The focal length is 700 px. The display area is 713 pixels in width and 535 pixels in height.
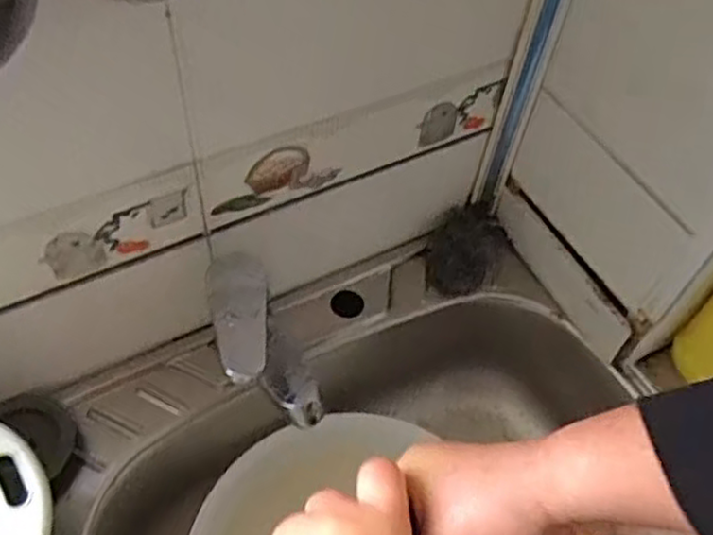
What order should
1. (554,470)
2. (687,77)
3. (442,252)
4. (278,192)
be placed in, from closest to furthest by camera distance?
(554,470), (687,77), (278,192), (442,252)

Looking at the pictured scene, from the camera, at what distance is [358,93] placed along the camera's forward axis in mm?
614

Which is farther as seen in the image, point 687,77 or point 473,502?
point 687,77

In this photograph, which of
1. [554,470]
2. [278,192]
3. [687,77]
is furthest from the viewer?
[278,192]

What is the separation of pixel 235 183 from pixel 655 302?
338 mm

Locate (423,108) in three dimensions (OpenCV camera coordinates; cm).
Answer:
(5.3, -12.7, 56.1)

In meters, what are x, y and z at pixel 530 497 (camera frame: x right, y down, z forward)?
(0.084, 0.111, 0.340)

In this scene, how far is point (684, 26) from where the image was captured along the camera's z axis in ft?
1.508

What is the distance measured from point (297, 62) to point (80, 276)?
0.245 meters

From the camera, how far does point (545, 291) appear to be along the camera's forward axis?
2.226ft

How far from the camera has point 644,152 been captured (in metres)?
0.523

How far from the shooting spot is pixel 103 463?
1.843ft

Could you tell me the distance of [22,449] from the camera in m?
0.444

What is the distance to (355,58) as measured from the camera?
58.3cm

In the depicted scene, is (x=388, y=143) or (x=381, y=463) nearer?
(x=381, y=463)

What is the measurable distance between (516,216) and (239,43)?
305 mm

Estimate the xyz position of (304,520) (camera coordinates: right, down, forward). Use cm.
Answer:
(-2.5, 12.0, 33.4)

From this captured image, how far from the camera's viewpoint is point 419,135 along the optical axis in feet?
1.886

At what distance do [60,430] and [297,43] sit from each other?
0.365m

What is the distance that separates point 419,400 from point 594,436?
1.453 ft

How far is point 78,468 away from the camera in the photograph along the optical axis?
1.825ft

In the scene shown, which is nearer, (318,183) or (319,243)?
(318,183)

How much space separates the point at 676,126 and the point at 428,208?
0.269 metres
